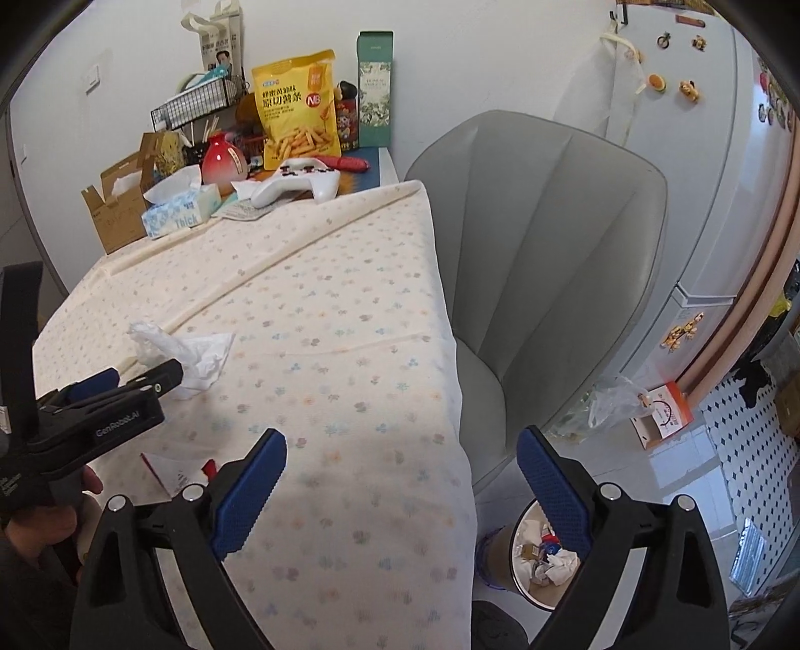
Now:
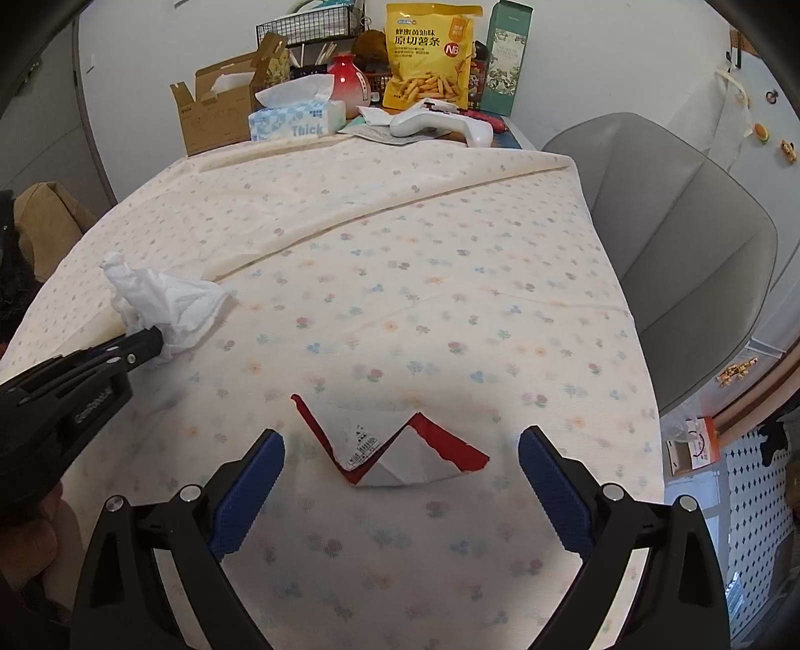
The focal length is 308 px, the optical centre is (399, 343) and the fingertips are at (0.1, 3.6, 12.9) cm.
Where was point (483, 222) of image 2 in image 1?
[296, 286]
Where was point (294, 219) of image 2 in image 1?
[164, 318]
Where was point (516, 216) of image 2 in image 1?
[331, 269]
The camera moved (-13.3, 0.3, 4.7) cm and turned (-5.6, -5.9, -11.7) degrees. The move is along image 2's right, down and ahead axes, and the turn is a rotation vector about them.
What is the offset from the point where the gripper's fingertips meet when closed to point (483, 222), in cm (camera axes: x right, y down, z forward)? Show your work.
Match in image 1: (296, 286)
Lens distortion: too large to triangulate
Estimated depth ≈ 25.3 cm
Right of the camera ≈ 7.5 cm
Down from the camera ≈ -10.8 cm
Offset = (right, down, depth) - fingertips = (7.5, -10.8, 25.3) - (0.1, 3.6, 12.9) = (7.4, -14.4, 12.4) cm
Between the fingers? no
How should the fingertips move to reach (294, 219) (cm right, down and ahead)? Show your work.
Match in image 1: (164, 318)
Lens distortion: too large to triangulate
Estimated depth ≈ 22.6 cm
Right of the camera ≈ -8.6 cm
Down from the camera ≈ -10.1 cm
Offset = (right, down, depth) - fingertips = (-8.6, -10.1, 22.6) - (0.1, 3.6, 12.9) = (-8.7, -13.7, 9.7) cm
Between the fingers? no
